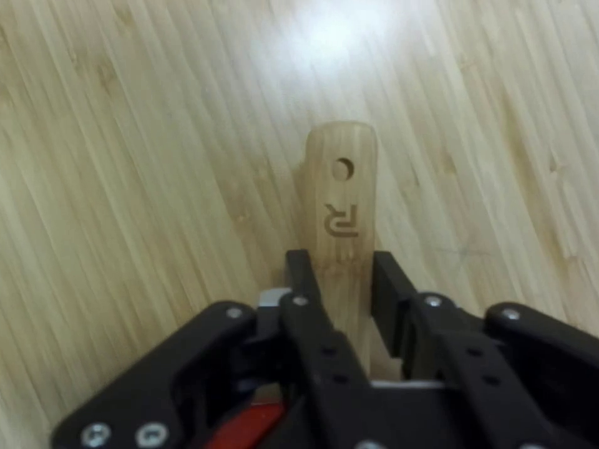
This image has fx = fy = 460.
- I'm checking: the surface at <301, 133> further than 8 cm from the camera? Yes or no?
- Yes
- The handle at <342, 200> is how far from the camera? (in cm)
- 16.6 cm
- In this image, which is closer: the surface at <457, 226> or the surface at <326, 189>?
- The surface at <326, 189>
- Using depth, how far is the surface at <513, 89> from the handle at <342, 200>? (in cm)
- 9.1 cm
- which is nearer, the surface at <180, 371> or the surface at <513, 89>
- The surface at <180, 371>
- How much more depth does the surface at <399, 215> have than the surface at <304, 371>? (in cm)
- 10.6 cm
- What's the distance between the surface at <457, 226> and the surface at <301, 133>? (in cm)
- 7.7 cm
